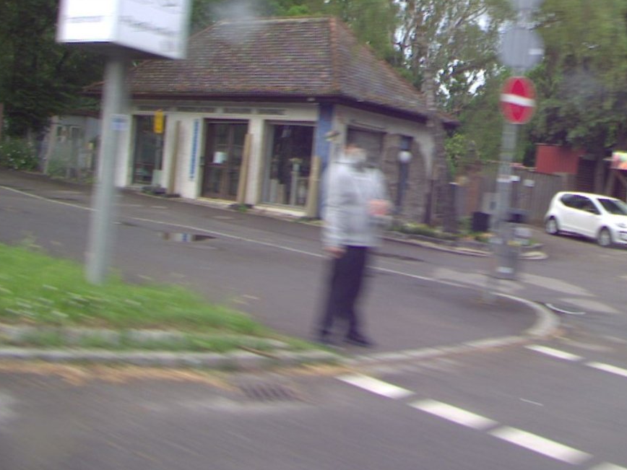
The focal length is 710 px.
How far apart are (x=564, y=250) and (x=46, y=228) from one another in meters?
12.3

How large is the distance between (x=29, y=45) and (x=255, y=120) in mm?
10333

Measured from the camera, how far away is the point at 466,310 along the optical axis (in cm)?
844

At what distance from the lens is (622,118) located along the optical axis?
23611mm

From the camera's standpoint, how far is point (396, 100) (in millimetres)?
20707

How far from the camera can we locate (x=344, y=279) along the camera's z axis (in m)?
6.09

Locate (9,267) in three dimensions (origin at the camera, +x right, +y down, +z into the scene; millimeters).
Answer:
(-2555, 247, 6811)

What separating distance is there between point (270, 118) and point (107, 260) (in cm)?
1412

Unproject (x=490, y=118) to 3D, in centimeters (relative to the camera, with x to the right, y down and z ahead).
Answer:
(404, -256, 1581)

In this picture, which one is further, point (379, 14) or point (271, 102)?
point (271, 102)

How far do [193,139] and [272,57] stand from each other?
3.37 m

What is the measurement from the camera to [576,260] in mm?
16549

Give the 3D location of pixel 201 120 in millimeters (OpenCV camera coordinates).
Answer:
(-3247, -3303, 22246)

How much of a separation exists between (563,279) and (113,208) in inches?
359

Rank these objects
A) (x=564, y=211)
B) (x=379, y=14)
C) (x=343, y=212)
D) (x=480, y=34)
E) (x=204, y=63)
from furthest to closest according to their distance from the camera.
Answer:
(x=204, y=63), (x=564, y=211), (x=480, y=34), (x=379, y=14), (x=343, y=212)

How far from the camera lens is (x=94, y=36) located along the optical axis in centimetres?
626

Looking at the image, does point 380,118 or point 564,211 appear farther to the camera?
point 564,211

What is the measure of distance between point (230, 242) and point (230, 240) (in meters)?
0.42

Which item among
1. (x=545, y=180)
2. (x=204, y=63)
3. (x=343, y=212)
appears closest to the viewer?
(x=343, y=212)

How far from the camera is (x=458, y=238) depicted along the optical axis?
53.1 feet

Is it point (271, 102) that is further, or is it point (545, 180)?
point (545, 180)

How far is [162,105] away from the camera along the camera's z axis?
921 inches

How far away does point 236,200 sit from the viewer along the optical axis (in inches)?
856
